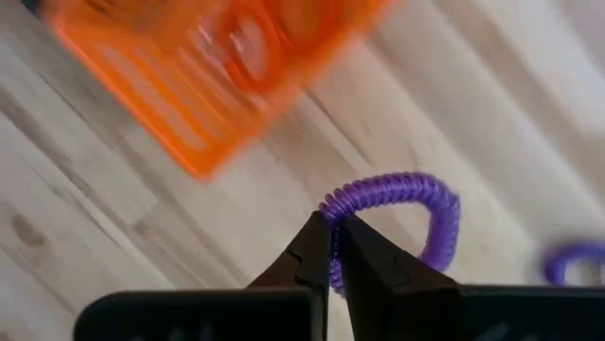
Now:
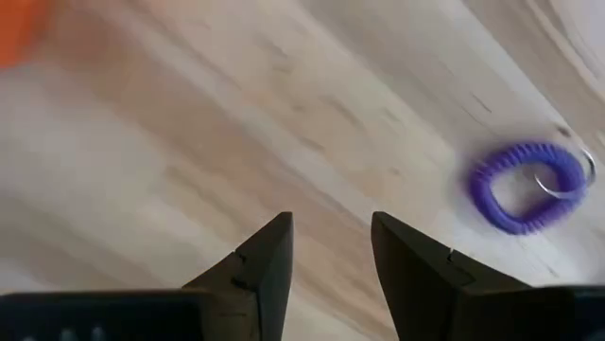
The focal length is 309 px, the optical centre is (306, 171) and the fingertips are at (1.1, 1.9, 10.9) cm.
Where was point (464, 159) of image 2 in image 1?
[541, 246]
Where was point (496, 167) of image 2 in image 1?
[571, 256]
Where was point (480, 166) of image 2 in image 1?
[556, 254]
